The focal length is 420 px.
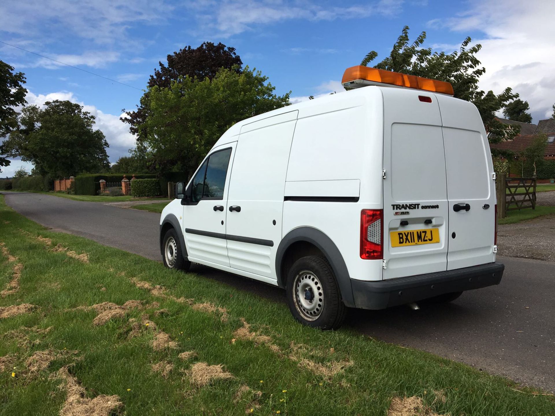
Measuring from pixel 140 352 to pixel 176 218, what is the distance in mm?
3464

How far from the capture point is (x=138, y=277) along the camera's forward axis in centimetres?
632

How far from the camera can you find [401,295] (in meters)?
3.72

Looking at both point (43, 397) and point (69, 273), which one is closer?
point (43, 397)

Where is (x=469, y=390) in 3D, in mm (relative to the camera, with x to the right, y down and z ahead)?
(1325, 1261, 2938)

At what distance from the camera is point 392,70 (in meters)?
15.5

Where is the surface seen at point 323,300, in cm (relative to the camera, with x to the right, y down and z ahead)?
(44, 88, 408)

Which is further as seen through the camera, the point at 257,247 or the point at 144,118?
the point at 144,118

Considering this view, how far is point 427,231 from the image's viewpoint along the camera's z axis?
158 inches

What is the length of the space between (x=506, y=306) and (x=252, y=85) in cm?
1979

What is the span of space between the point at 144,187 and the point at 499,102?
28172 millimetres

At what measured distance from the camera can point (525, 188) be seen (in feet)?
48.4

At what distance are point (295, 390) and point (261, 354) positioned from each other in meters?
0.63

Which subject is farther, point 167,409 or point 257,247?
point 257,247

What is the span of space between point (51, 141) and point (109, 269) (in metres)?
61.4

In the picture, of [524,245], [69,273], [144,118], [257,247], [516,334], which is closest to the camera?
[516,334]

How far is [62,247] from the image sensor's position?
9.20 metres

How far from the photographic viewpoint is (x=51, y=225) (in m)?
14.9

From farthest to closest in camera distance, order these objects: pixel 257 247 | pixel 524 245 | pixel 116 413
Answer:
1. pixel 524 245
2. pixel 257 247
3. pixel 116 413

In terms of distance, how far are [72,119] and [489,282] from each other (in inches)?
2710

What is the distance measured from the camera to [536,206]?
17.0m

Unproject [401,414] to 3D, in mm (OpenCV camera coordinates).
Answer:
(769, 1278, 2625)

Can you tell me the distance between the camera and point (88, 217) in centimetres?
1734
